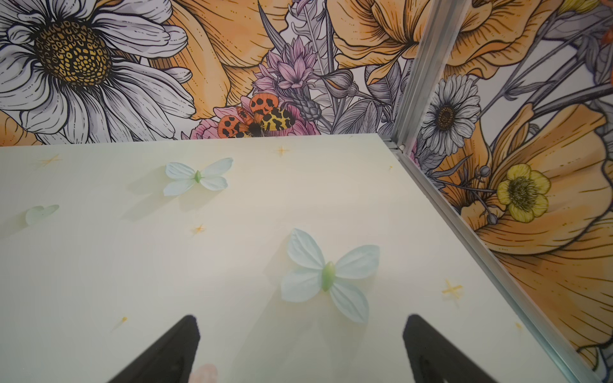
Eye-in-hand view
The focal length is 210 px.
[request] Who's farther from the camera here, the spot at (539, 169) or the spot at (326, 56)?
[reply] My answer is the spot at (326, 56).
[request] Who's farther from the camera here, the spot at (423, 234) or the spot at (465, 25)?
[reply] My answer is the spot at (465, 25).
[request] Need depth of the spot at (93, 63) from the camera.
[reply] Maybe 332mm.
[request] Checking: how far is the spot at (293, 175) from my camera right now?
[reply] Close to 330mm.
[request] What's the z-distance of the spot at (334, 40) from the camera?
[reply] 347mm.
